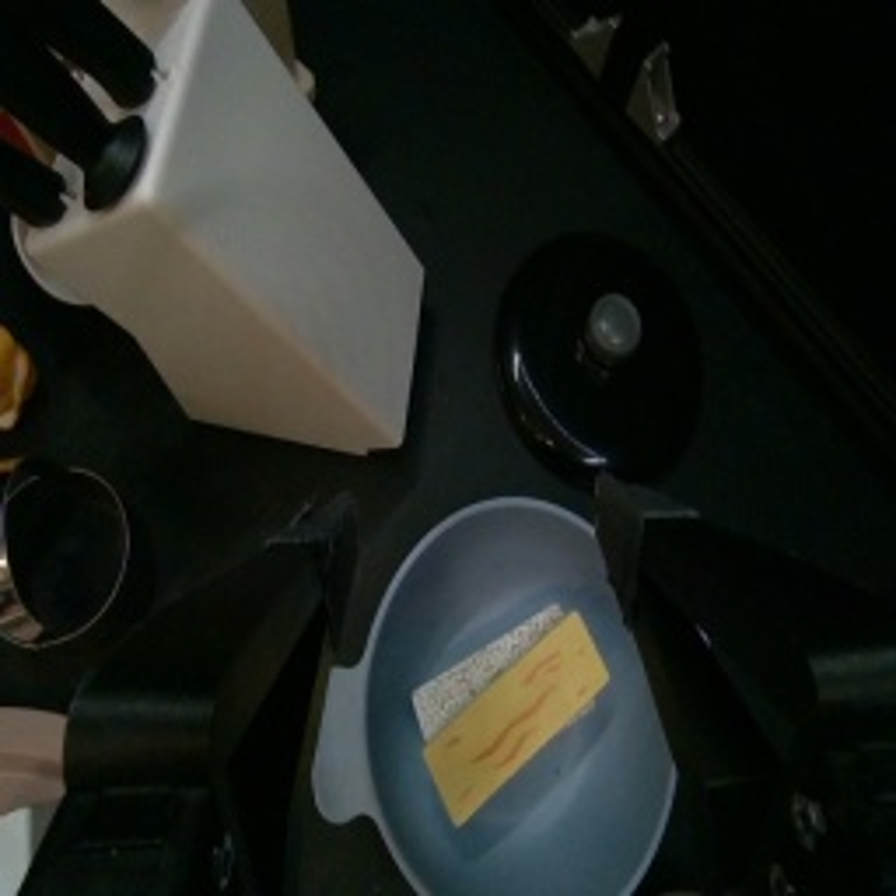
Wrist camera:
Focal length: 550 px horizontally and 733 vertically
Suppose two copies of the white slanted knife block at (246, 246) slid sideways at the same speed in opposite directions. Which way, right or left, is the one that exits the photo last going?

right

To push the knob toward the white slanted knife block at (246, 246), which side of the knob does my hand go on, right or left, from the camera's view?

right

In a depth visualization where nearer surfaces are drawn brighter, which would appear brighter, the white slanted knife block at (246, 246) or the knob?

the white slanted knife block

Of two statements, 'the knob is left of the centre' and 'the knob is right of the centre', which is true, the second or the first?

the second

